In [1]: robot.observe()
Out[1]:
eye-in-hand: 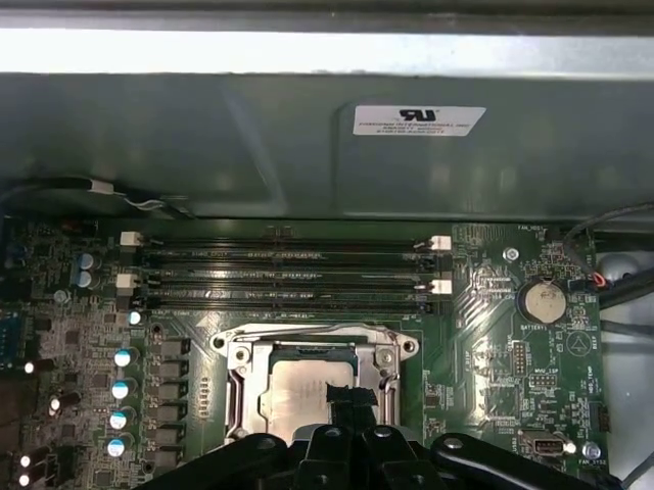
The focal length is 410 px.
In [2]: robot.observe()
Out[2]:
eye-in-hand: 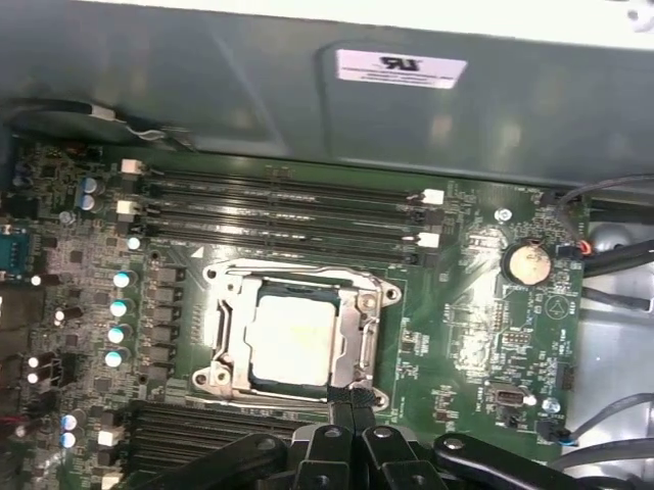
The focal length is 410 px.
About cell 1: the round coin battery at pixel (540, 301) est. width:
0.024m
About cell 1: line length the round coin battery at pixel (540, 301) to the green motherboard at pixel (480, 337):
0.034m
